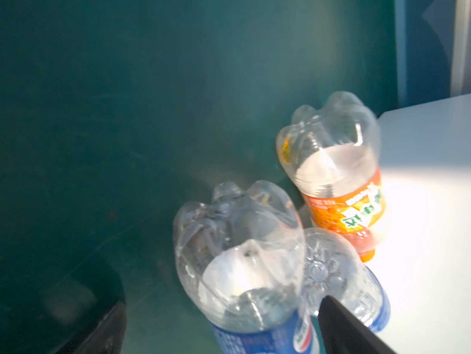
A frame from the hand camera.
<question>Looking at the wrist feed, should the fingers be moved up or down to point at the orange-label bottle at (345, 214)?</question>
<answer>Up</answer>
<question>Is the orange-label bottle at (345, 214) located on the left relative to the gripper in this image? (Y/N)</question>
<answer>N</answer>
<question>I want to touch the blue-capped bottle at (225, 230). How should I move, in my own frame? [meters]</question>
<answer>Right: 0.003 m, up: 0.040 m, forward: 0.000 m</answer>
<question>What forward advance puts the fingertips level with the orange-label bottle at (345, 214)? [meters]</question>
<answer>0.051 m</answer>
